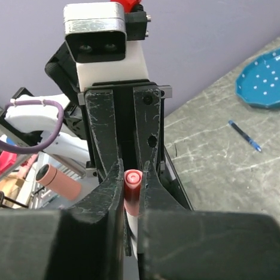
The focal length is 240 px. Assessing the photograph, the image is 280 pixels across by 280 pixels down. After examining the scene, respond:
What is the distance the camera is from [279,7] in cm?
64.8

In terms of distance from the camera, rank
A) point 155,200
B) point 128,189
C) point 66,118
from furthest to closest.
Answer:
1. point 66,118
2. point 128,189
3. point 155,200

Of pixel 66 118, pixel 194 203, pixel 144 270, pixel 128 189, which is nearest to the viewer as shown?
pixel 144 270

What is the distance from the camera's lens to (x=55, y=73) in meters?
0.250

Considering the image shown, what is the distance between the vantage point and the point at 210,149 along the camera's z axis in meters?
0.563

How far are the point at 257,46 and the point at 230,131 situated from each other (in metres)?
0.330

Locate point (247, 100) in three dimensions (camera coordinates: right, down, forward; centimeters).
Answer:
(26.3, -9.7, 57.0)

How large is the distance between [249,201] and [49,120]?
0.385m

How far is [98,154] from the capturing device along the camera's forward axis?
193 millimetres

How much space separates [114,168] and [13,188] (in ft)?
7.750

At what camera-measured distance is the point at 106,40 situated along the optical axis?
0.535 feet

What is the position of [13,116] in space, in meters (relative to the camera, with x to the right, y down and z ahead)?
(-0.232, -0.043, 0.432)

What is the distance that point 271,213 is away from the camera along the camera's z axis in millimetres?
401

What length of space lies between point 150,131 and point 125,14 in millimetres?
86

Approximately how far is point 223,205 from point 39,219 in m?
0.479

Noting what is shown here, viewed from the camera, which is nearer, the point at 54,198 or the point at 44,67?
the point at 44,67

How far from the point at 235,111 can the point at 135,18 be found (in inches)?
19.28

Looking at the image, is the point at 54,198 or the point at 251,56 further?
the point at 54,198

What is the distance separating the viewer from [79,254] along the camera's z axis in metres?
0.046

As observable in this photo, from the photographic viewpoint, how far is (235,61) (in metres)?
0.715

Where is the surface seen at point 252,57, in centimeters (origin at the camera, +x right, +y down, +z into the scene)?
(32.8, -24.1, 67.7)

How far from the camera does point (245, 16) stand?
64.5 cm

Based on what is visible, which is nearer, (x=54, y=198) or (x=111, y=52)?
(x=111, y=52)
